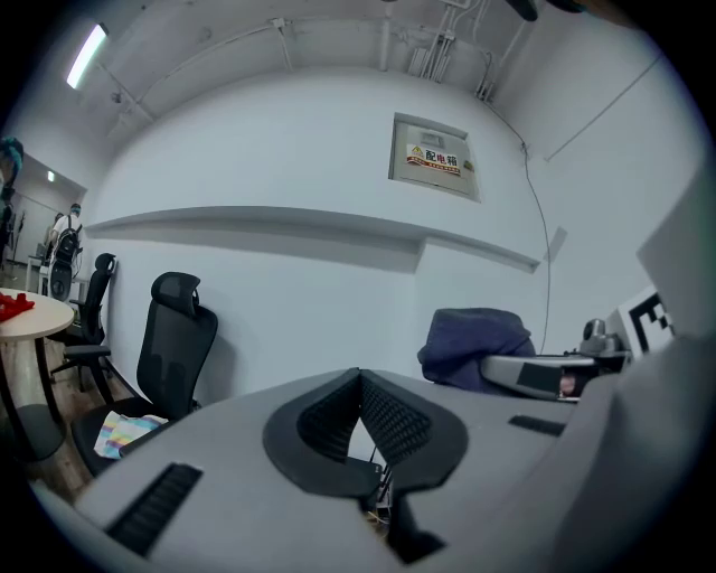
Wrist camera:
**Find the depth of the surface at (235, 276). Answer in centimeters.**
74.0 centimeters

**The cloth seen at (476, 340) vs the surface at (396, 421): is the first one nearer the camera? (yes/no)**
No

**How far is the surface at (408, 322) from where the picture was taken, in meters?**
0.722 meters

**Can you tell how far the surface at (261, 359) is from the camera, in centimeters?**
70.2 centimeters

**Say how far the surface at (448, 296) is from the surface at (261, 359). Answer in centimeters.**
87.7 centimeters

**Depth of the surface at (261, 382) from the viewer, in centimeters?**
69.0 centimeters

